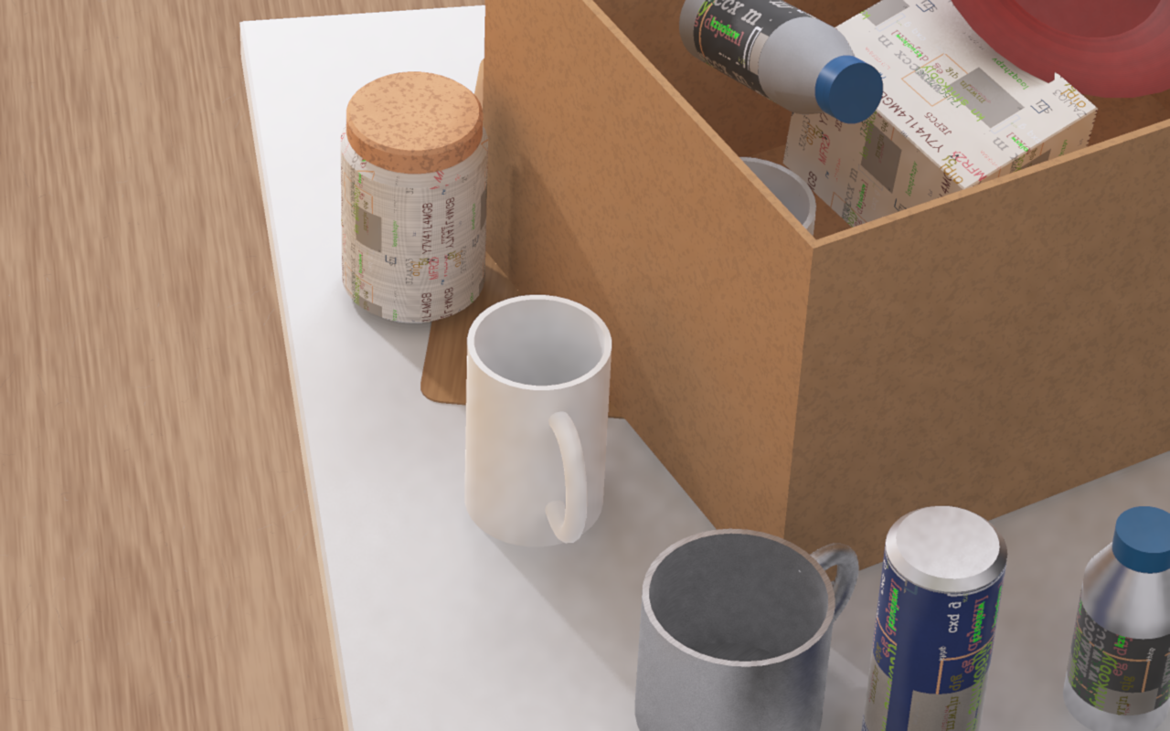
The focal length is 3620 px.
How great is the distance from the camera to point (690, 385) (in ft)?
5.695

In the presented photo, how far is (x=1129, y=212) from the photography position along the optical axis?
1.678m

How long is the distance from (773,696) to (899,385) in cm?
16.4

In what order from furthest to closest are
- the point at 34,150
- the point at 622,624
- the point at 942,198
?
the point at 34,150, the point at 622,624, the point at 942,198

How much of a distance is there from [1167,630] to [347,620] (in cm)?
38.3

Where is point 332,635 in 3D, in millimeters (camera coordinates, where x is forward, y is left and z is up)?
(1717, 120, -128)

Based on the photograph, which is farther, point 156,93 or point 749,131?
point 156,93

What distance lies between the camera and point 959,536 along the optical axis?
1.573 meters

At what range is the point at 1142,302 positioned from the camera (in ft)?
5.664

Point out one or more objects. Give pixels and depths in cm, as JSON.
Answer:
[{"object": "mug", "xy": [739, 620], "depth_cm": 169.0}]

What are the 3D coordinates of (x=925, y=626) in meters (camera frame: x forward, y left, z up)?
(1.569, -0.148, -0.113)

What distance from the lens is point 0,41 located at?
3.573 m

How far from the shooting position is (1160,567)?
1611mm

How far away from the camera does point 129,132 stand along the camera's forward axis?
3.472 m

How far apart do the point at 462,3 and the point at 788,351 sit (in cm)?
206.1

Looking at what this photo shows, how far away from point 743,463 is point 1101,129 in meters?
0.404

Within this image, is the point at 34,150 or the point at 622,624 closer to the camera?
the point at 622,624

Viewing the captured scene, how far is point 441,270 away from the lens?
1839 mm
